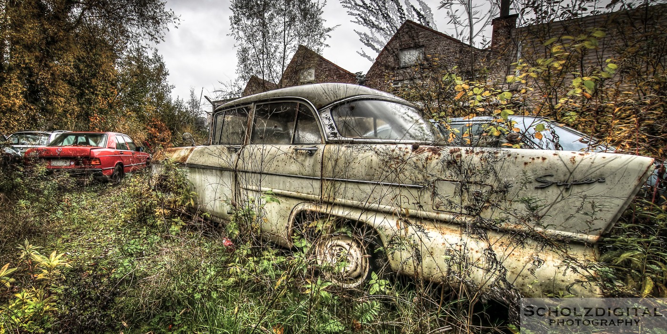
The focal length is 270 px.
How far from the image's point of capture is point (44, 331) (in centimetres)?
157

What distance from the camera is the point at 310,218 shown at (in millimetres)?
2350

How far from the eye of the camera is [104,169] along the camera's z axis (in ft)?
21.5

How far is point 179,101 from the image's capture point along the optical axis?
18.7 meters

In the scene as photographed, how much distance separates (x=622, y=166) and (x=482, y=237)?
743mm

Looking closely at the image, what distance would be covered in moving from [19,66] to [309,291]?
14.0 m

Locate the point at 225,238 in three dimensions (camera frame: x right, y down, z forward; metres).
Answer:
(-0.89, 0.59, 2.24)

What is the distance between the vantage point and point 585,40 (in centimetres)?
233

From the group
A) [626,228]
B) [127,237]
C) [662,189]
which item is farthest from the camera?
[127,237]

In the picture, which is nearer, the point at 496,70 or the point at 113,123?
the point at 496,70

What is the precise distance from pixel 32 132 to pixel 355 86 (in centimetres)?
1027

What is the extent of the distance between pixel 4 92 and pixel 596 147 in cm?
1472

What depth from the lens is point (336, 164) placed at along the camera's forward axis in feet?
7.38

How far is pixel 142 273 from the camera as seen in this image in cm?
204

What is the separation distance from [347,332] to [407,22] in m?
5.25

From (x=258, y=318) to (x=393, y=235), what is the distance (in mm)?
983

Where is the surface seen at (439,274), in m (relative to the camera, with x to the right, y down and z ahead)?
(0.70, 0.71, 1.80)

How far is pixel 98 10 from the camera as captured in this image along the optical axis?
11250 millimetres

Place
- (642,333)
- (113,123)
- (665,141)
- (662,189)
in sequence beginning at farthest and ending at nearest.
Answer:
1. (113,123)
2. (665,141)
3. (662,189)
4. (642,333)

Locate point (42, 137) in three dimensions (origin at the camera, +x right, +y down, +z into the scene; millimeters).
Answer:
(-8444, -858, 7891)

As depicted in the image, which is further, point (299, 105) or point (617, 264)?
point (299, 105)

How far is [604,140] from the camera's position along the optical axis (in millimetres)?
2324

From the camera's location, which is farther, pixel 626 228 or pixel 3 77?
pixel 3 77
